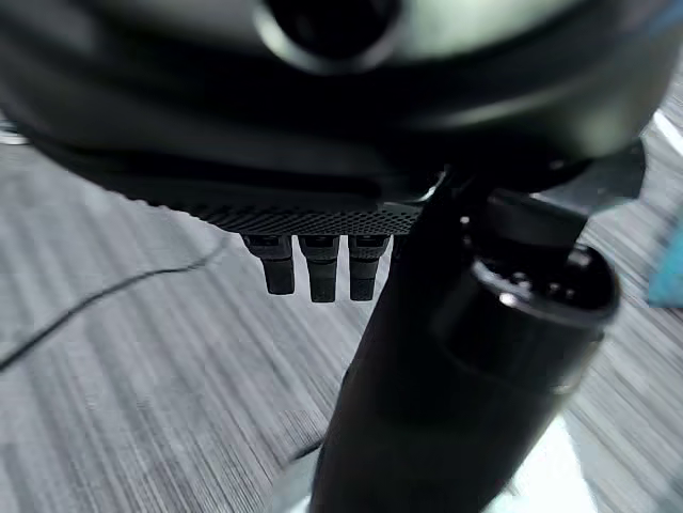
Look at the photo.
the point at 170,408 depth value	58 cm.
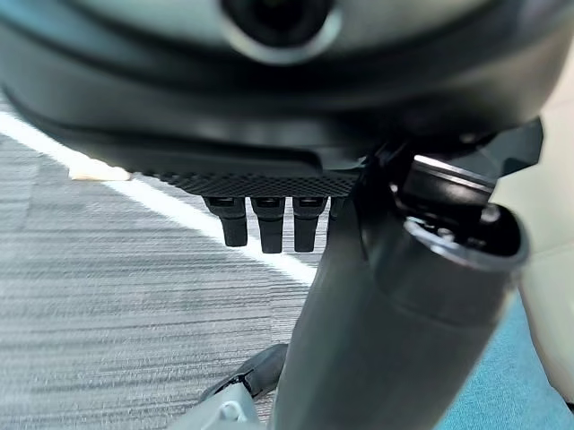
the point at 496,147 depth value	6 cm.
